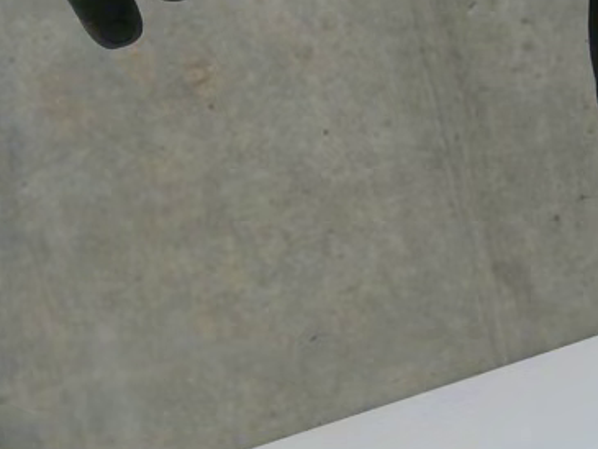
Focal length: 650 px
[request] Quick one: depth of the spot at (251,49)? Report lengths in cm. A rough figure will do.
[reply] 68
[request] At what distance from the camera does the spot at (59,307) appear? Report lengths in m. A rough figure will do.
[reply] 0.71
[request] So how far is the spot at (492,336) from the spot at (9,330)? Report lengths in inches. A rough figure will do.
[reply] 21
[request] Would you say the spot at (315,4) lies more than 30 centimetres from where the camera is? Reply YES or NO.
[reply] YES.
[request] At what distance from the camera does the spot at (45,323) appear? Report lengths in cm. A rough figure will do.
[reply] 71
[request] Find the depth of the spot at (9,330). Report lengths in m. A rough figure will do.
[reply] 0.71
